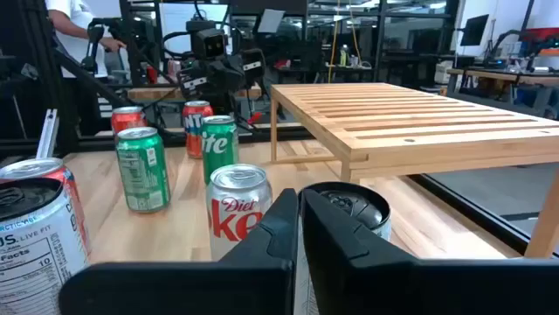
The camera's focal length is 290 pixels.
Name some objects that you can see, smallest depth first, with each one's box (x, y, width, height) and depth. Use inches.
1. white can with black top: [293, 182, 98, 133], 6.9 in
2. white can with black top: [0, 178, 88, 137], 8.6 in
3. silver Diet Coke can: [206, 164, 67, 97], 10.0 in
4. wooden slatted rack: [272, 83, 287, 100], 11.4 in
5. red soda can: [0, 158, 91, 96], 11.5 in
6. green Sprite can: [116, 127, 54, 86], 15.7 in
7. green Sprite can: [202, 116, 36, 69], 18.4 in
8. red soda can: [111, 107, 37, 32], 21.8 in
9. black monitor: [408, 29, 33, 24], 160.3 in

